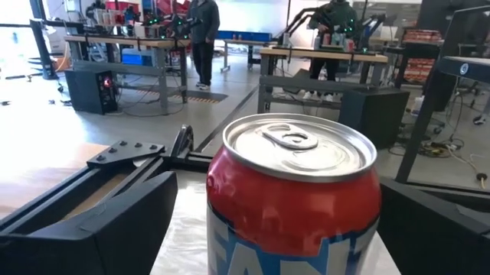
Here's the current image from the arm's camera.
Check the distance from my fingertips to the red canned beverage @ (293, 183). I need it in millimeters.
35
